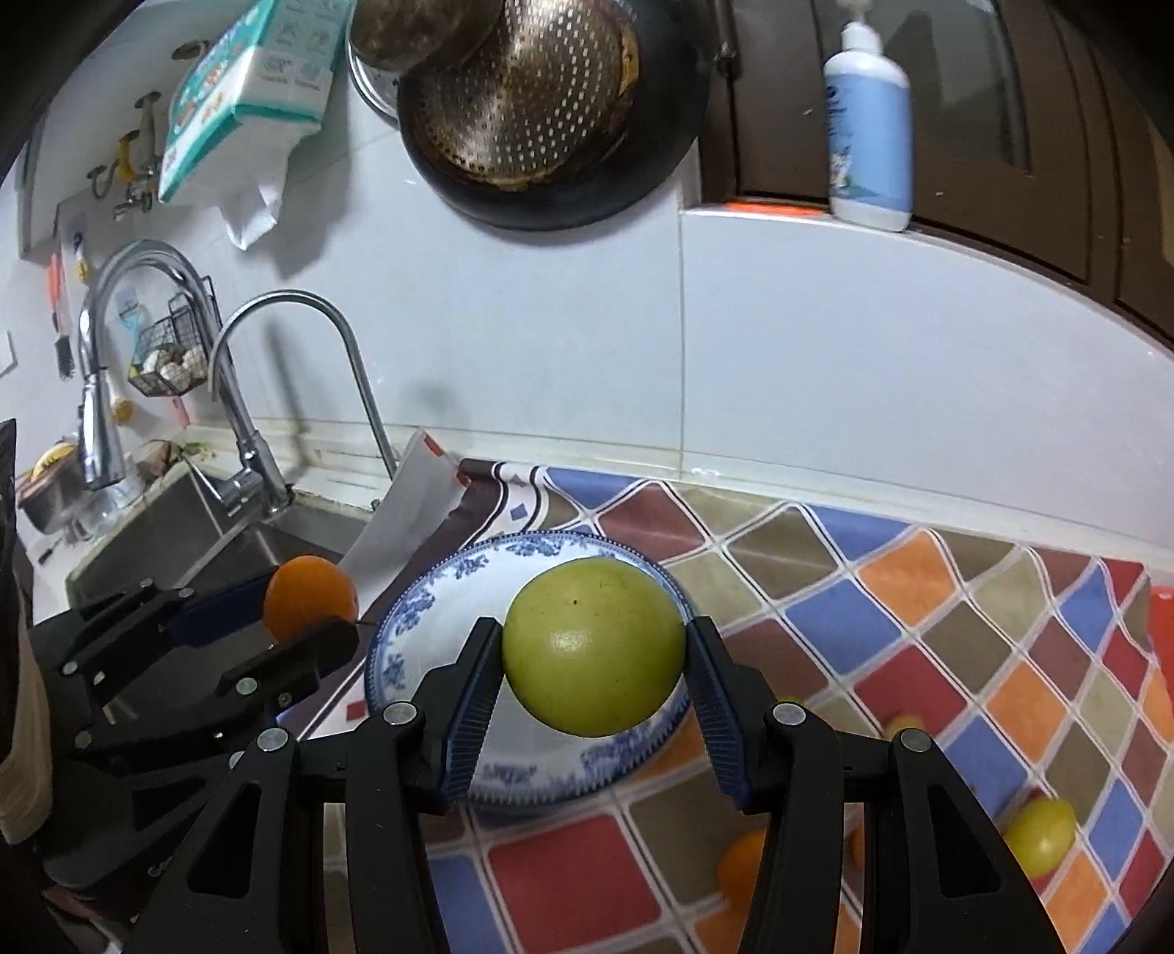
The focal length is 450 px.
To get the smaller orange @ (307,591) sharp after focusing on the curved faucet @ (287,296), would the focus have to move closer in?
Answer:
yes
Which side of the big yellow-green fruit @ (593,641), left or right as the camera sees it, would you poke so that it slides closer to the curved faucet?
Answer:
right
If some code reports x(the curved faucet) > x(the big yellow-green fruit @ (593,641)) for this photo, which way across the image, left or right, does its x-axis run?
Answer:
left
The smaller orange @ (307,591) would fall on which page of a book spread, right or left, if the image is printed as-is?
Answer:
left
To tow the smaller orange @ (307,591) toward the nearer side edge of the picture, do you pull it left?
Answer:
yes
